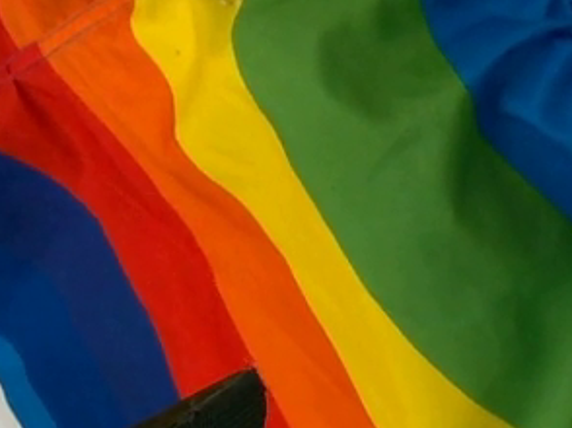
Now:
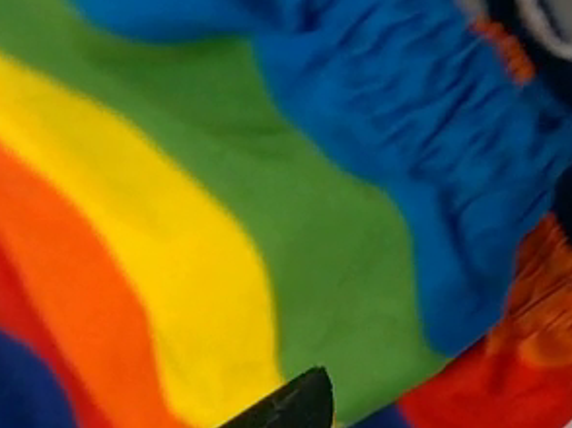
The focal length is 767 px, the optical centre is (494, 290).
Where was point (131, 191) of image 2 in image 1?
[323, 261]
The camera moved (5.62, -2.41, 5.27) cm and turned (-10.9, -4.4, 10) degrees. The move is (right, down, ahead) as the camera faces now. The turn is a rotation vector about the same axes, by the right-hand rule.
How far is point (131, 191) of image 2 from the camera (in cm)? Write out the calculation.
In image 1: (323, 261)
Lens distortion: small
Without the rotation = (323, 261) rotated by (10.9, 4.4, -10) degrees = (365, 140)
Disparity in x = 365 - 131 = 234 px
Pixels from centre = 365 - 494 = -129 px
Depth = (focal length * move right - pixels from centre * move ahead) / disparity = (767 * 5.62 - (-129) * 5.27) / 234 = (4310.54 - (-679.83)) / 234 = 4990.37 / 234 = 21.3 cm
